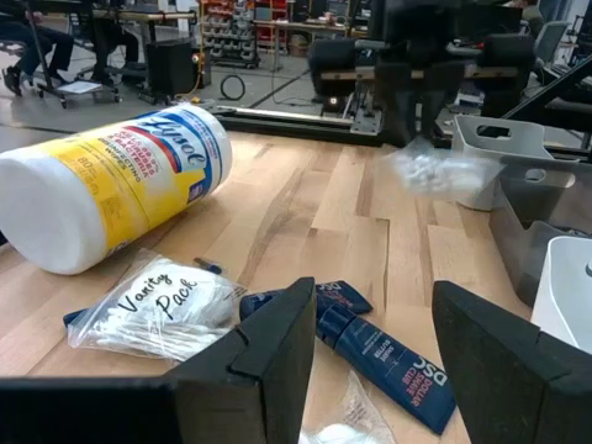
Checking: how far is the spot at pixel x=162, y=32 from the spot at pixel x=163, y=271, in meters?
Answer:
3.935
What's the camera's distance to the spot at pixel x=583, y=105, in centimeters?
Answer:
70.2
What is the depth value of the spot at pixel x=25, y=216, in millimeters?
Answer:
338
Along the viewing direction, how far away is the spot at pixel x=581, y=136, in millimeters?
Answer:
740
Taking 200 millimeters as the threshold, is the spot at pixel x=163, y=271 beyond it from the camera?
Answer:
Yes
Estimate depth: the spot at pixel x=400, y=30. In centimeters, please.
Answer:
31.3
